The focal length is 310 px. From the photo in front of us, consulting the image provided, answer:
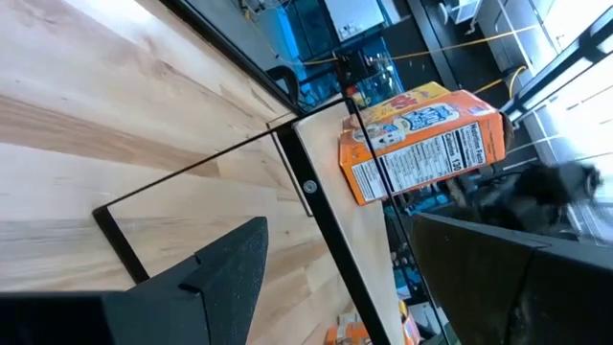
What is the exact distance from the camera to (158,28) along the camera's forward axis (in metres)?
0.356

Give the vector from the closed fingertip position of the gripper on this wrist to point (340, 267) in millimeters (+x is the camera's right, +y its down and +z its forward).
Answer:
(9, 38, 80)

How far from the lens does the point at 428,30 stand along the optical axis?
285.3 centimetres

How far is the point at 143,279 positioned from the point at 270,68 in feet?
1.893

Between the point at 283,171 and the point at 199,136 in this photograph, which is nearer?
the point at 199,136

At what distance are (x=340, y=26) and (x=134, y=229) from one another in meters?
2.973

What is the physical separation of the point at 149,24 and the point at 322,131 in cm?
26.0

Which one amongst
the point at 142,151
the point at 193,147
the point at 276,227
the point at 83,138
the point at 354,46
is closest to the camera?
the point at 83,138

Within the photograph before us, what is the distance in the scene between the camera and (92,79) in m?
0.243

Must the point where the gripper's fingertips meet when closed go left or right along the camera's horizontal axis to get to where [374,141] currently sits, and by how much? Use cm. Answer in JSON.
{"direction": "right", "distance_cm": 4.2}

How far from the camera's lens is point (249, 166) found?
0.447 metres

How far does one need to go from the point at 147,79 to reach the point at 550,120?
3136 millimetres

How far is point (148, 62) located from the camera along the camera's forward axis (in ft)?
1.047

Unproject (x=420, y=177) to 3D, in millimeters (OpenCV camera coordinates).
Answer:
(84, 2, 233)

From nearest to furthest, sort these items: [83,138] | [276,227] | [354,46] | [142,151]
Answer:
1. [83,138]
2. [142,151]
3. [276,227]
4. [354,46]

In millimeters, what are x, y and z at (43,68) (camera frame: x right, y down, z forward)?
(-179, -72, 207)

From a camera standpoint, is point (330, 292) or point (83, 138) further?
point (330, 292)

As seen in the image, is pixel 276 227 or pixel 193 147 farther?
pixel 276 227

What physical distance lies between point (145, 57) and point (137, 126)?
90 millimetres

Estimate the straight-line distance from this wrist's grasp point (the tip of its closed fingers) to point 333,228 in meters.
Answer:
0.074

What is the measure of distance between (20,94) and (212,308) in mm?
213

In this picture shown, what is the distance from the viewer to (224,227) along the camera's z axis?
0.339 meters

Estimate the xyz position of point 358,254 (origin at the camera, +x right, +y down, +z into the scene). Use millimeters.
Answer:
(32, 51, 200)

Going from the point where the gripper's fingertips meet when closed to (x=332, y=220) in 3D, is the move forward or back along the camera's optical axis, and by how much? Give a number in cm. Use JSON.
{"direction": "forward", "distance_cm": 7.1}

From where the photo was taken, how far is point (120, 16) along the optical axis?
29.9 centimetres

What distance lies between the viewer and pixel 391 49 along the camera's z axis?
2.870 meters

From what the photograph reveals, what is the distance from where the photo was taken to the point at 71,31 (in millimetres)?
240
